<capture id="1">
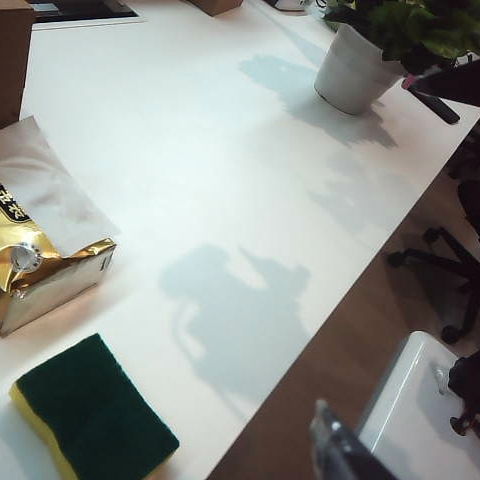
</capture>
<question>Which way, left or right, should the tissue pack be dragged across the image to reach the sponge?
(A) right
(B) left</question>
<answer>A</answer>
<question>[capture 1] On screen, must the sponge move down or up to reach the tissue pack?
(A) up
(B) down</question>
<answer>A</answer>
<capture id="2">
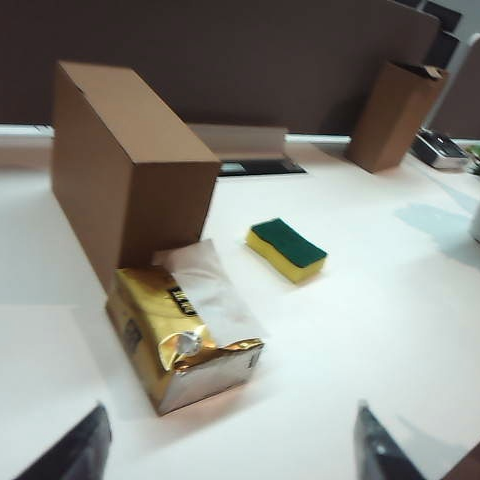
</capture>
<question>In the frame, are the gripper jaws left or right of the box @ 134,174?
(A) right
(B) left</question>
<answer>A</answer>
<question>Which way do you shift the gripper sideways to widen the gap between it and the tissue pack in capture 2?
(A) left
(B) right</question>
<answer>B</answer>
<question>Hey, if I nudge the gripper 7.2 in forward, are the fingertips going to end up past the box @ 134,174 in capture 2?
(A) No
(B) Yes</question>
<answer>A</answer>
